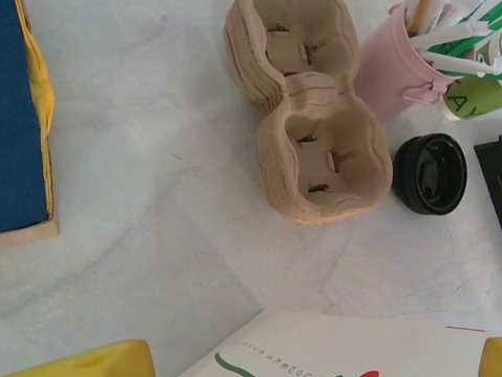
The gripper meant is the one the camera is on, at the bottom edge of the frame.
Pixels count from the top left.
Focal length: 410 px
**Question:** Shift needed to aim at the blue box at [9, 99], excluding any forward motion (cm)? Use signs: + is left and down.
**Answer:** +20.7, -1.5

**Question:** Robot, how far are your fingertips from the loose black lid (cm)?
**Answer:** 40.8

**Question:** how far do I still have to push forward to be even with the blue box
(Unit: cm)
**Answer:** 21.5

